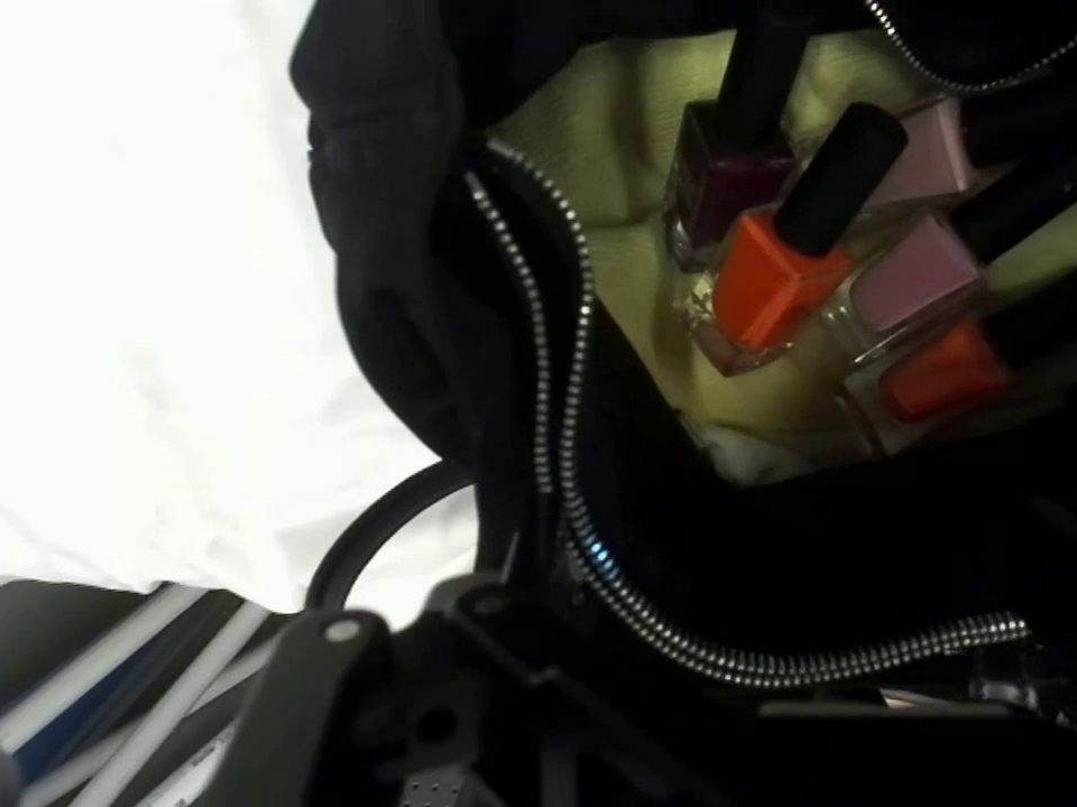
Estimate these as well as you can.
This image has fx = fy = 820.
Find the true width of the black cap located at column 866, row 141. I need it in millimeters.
17 mm
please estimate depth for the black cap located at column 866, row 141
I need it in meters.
0.202 m
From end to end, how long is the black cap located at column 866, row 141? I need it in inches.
1.6 in
